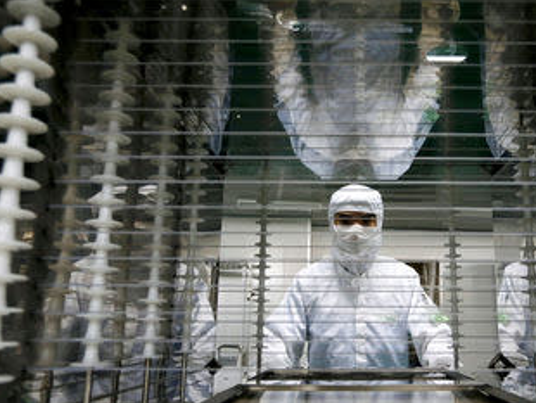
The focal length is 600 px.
The vertical metal bar @ (261, 279) sits 1.5m from the camera.
The camera sees the white sleeve @ (286, 332) at a depth of 2.1m.
Out of the worker in white cleanroom suit @ (357, 301) and the white cylindrical roller @ (108, 191), closest to the camera is the white cylindrical roller.
The distance from the camera to the white face mask is 2.1m.
The distance from the camera to the protective hood comes out to 2.0m.
Along the camera's viewing axis, the spot at pixel (151, 21) is 1.2m out.
